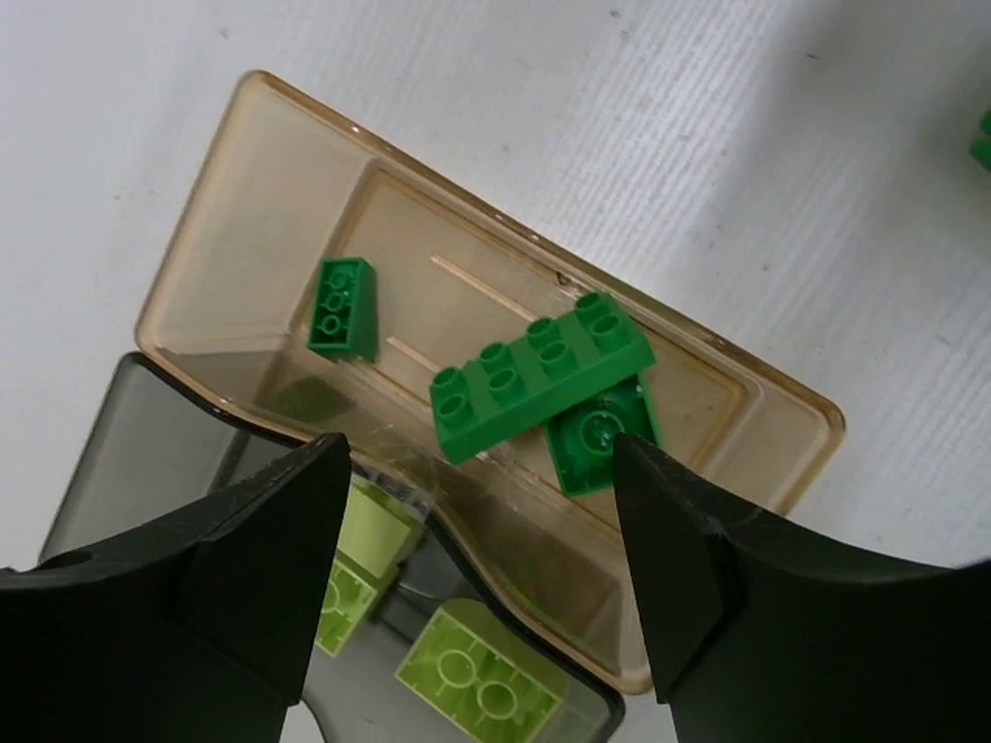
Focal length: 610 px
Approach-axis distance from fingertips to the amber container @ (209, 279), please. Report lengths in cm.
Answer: The amber container @ (209, 279): 4.8cm.
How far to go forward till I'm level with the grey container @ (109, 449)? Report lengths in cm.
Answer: That'd be 1.3cm.
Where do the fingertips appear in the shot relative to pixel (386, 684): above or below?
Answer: The fingertips appear above pixel (386, 684) in the shot.
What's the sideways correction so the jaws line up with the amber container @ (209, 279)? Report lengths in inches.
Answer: For the amber container @ (209, 279): 3.0in to the left.
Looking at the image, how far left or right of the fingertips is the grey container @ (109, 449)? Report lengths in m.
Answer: Roughly 0.107m to the left.
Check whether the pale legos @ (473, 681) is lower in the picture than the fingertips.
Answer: Yes.
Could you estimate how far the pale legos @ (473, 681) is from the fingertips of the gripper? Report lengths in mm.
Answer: approx 92mm
